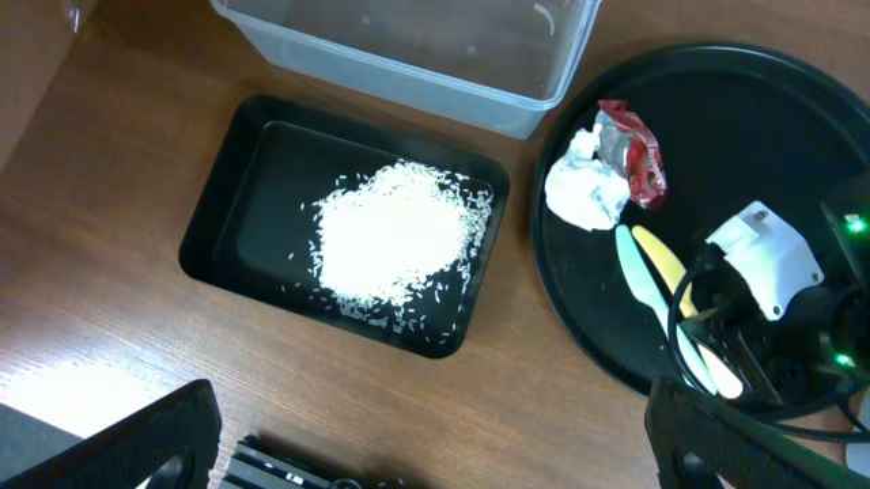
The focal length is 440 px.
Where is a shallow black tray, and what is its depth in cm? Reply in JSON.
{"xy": [294, 144], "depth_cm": 45.0}
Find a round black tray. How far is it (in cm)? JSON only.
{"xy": [759, 127], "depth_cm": 44.1}
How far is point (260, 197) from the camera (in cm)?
44.2
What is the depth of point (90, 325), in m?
0.424
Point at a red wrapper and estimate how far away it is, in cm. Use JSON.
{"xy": [645, 170], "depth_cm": 39.3}
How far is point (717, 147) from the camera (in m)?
0.438
